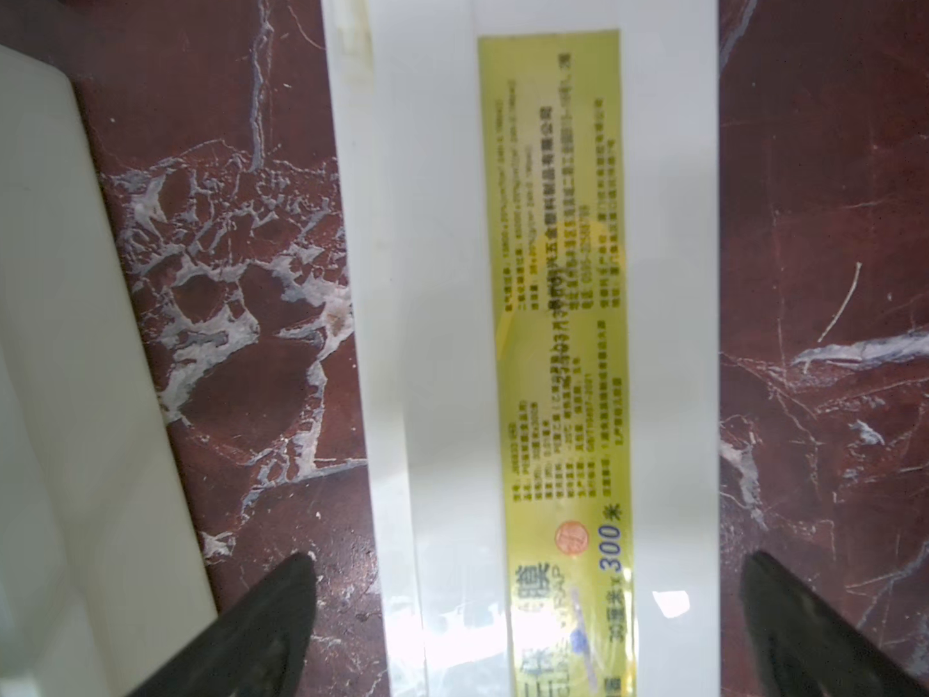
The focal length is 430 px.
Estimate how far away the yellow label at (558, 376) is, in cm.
10.0
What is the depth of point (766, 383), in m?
0.19
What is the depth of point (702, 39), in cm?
9.1
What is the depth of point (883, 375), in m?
0.19
